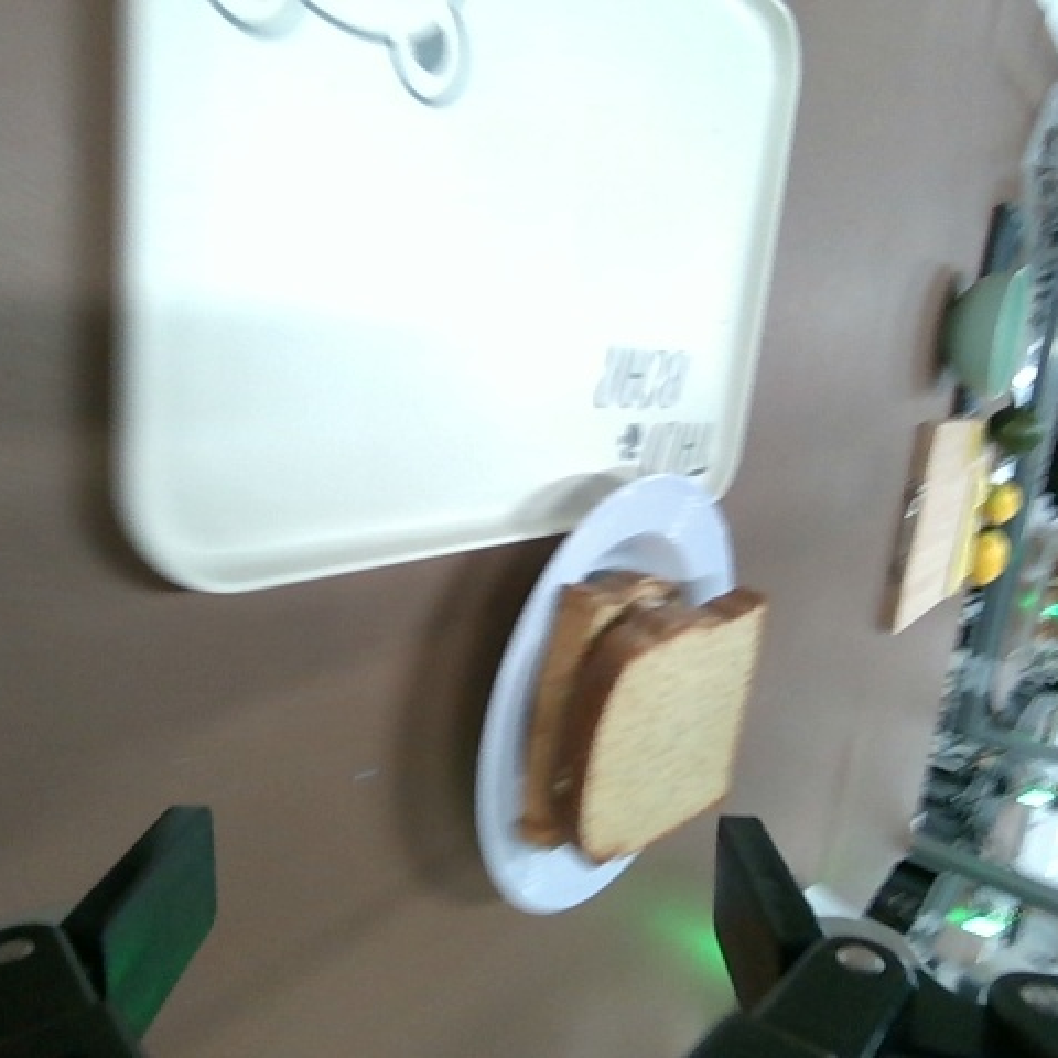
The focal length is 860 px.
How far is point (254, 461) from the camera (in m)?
0.257
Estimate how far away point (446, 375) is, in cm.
31.5
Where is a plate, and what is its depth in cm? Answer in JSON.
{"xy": [657, 527], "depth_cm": 41.7}
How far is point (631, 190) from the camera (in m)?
0.386
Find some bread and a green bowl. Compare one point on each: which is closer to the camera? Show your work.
Bread: at (657, 699), depth ~ 35.9 cm
Green bowl: at (986, 325), depth ~ 86.1 cm
Comparison: 35.9 < 86.1
Answer: bread
